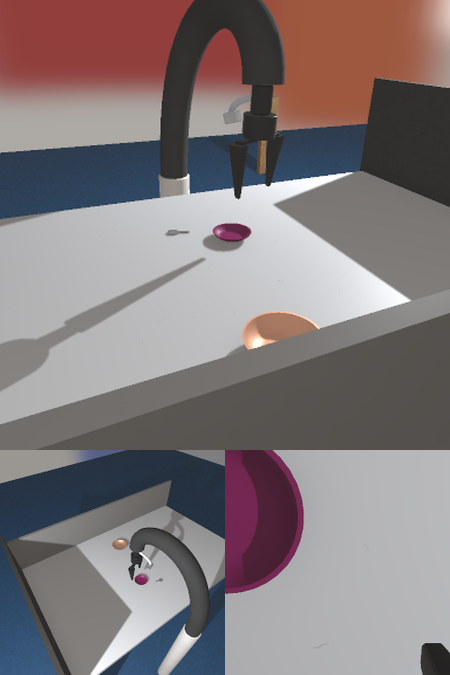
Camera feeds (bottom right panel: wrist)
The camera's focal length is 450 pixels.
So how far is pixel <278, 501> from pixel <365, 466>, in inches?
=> 1.9
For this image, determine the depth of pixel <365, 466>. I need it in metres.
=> 0.226
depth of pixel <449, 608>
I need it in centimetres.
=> 25.2
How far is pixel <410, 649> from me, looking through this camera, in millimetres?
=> 261
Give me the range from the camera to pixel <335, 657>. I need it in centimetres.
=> 26.3
